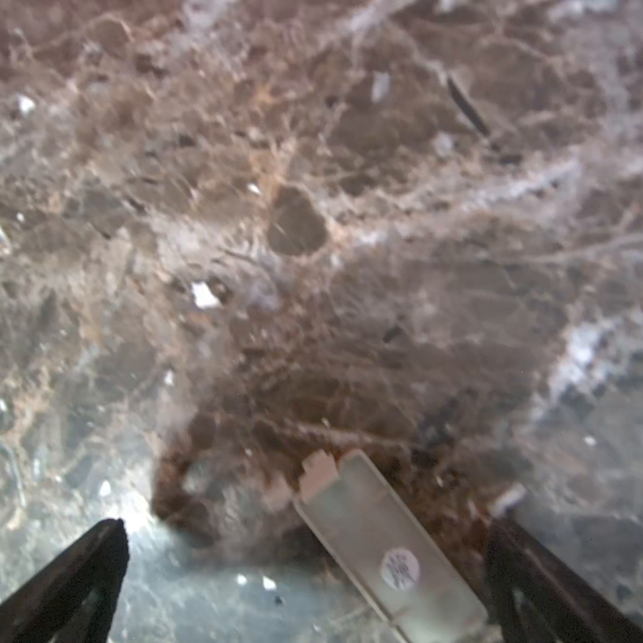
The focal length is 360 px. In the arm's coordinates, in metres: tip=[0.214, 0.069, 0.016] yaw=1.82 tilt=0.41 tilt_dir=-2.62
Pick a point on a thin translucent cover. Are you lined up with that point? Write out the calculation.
Thin translucent cover: pixel (389, 550)
Where the gripper would land: (302, 523)
Gap right in the picture ≈ 0.024 m
Gap up in the picture ≈ -0.006 m
Picture right, in the arm's axes = (cos(yaw), sin(yaw)) = (cos(1.82), sin(1.82)) = (-0.247, 0.969)
Picture up, in the arm's axes = (-sin(yaw), cos(yaw)) = (-0.969, -0.247)
Move = gap right · picture right + gap up · picture up = 0.024 · (-0.247, 0.969) + (-0.006) · (-0.969, -0.247) = (0.000, 0.025) m
Goal = tip + move = (0.214, 0.069) + (0.000, 0.025) = (0.214, 0.094) m
Distance to move = √(0.000² + 0.025²) = 0.025 m
Lined up (within 0.02 m)? 0.025 ≥ 0.02, so no
